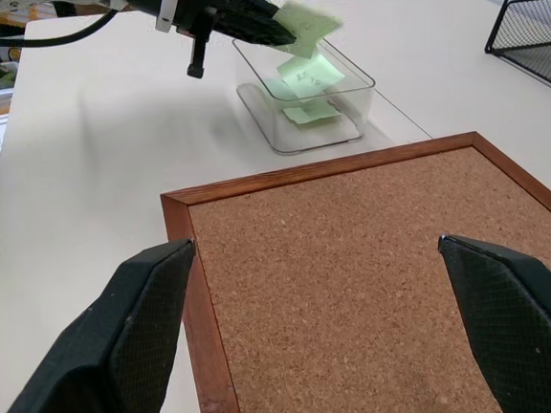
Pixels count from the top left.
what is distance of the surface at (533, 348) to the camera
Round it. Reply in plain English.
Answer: About 6 cm from the camera.
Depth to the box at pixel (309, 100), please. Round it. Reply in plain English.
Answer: 34 cm, roughly.
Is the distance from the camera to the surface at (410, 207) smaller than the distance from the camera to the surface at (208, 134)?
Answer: yes
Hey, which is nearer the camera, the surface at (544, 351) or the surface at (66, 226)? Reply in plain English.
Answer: The surface at (544, 351).
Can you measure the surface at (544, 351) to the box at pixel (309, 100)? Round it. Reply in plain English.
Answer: roughly 31 cm
